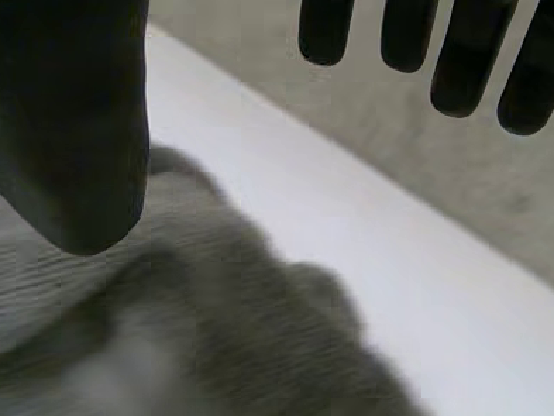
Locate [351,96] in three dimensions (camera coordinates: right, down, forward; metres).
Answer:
(0.108, -0.160, 0.786)

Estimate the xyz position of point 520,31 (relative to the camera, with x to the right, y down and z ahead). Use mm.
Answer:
(296, -214, 644)

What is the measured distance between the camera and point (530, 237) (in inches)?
27.01

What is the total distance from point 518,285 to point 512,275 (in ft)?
0.068

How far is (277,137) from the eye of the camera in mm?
745

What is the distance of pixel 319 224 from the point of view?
575 millimetres

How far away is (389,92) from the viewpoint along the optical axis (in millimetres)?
753

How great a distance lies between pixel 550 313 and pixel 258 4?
59.5 cm

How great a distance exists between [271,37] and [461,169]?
0.350m

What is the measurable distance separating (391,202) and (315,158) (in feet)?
0.376

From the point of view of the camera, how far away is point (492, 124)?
0.685 metres

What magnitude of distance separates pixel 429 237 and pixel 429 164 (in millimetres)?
124

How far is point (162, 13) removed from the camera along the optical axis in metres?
0.947

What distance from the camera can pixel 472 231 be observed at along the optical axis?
724 mm

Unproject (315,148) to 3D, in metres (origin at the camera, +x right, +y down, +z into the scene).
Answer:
(0.053, -0.082, 0.762)

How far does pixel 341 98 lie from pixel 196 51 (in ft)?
0.908

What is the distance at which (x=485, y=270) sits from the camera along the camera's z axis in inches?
25.61

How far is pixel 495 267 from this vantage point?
0.667 meters
